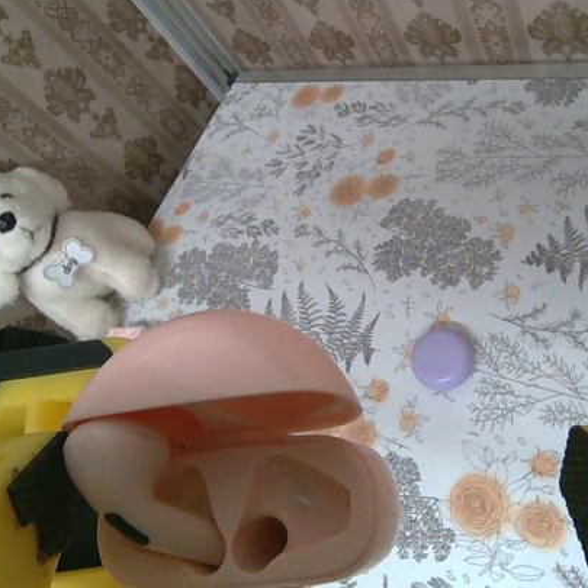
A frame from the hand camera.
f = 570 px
(1) To avoid crossing, the arm entering from the image's left edge should take which object, the earbud at column 115, row 456 or the lilac disc at column 444, row 354?
Solution: the earbud
(2) If the lilac disc at column 444, row 354 were moved to exactly where the earbud at column 115, row 456 is, would it look smaller in the photo?
Solution: no
(3) A time-of-flight sensor at the camera times light round trips. Which gives the longer round trip: the earbud at column 115, row 456 or the lilac disc at column 444, row 354?
Solution: the lilac disc
(4) Bucketing x into two bins where bin 0 is the left half, which does the lilac disc at column 444, row 354 fall in, column 0 or column 1?
Solution: column 1
